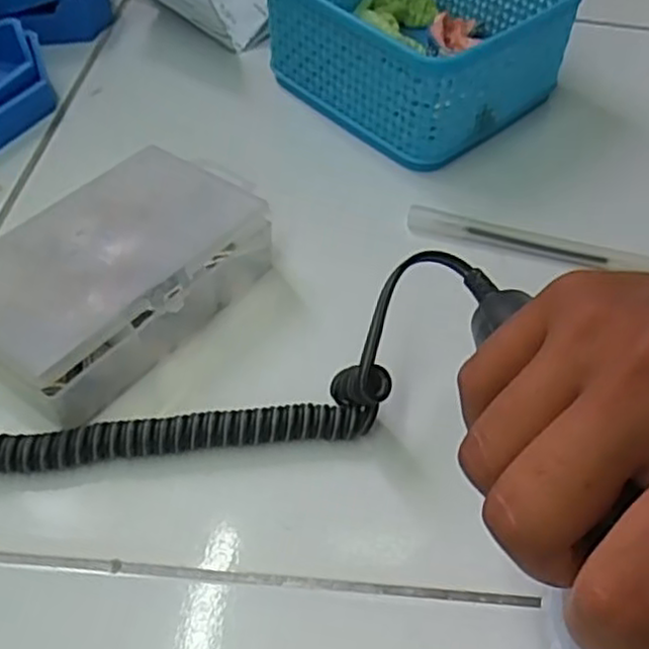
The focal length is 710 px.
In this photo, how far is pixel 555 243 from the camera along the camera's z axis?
330 millimetres

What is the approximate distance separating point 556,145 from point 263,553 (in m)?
0.284

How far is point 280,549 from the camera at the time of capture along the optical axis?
24.4 centimetres

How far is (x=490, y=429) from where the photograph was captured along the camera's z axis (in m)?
0.177

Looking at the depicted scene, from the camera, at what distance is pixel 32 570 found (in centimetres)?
24.1

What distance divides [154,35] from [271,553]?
33.8 cm

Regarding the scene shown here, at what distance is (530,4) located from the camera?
1.339ft

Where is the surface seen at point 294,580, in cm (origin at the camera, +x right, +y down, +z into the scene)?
(-0.9, 8.7, 23.7)

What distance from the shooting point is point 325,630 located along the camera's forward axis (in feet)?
0.747

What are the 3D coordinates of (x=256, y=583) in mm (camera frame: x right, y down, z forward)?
(-22, 87, 236)

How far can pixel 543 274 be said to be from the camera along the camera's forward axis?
333mm

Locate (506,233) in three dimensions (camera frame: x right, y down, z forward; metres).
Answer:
(0.089, -0.044, 0.336)

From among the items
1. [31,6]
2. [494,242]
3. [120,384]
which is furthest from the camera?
[31,6]

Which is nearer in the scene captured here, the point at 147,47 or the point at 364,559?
the point at 364,559

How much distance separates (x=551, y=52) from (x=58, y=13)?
275mm

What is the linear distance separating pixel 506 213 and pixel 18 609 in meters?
0.269

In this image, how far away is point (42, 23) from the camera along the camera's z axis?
1.392 ft

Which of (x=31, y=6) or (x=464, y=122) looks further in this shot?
(x=31, y=6)

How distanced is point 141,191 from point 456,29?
224 mm

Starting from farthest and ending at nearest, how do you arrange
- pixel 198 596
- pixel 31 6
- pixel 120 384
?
pixel 31 6, pixel 120 384, pixel 198 596

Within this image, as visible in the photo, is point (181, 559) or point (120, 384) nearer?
point (181, 559)

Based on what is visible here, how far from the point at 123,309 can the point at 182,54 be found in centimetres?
22.6

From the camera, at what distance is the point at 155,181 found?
1.022 feet
